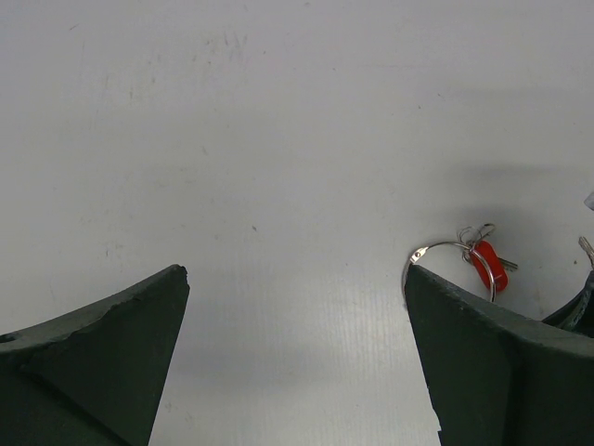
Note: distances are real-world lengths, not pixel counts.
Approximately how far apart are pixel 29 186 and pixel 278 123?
0.786 ft

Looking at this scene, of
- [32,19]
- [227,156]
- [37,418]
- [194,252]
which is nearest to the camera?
[37,418]

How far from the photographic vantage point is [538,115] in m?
0.376

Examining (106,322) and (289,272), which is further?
(289,272)

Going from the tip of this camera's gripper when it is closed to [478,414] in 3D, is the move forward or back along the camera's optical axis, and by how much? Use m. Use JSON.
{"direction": "back", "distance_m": 0.061}

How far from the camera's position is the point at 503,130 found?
37.0cm

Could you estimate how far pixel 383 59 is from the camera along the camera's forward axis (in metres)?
0.381

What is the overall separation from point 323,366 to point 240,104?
258 mm

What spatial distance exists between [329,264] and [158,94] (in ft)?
0.778

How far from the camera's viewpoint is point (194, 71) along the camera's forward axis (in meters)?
0.367

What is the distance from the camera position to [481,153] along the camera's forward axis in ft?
1.190

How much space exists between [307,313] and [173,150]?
0.647 feet

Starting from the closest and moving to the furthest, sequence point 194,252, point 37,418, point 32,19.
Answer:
point 37,418
point 194,252
point 32,19

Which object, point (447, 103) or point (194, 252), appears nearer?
point (194, 252)

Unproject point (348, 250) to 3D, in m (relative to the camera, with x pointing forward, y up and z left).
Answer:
(0.333, -0.022, -0.047)

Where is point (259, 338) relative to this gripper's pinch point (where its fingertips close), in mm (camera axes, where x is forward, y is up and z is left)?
(163, -78, 33)

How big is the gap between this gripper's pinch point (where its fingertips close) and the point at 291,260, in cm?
18.0

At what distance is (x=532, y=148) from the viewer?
1.205 feet

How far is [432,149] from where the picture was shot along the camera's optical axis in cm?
36.1

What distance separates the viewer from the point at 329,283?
325 millimetres

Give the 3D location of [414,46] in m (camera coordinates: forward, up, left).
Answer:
(0.387, 0.193, -0.126)

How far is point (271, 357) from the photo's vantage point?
12.17 inches

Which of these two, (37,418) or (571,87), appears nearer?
(37,418)

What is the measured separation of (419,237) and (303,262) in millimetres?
111

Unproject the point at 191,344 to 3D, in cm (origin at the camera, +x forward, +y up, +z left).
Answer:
(30.8, -10.0, 9.0)

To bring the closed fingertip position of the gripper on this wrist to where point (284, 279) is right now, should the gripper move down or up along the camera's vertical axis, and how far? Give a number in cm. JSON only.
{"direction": "down", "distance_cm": 2.9}

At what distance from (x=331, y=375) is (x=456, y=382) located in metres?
0.224
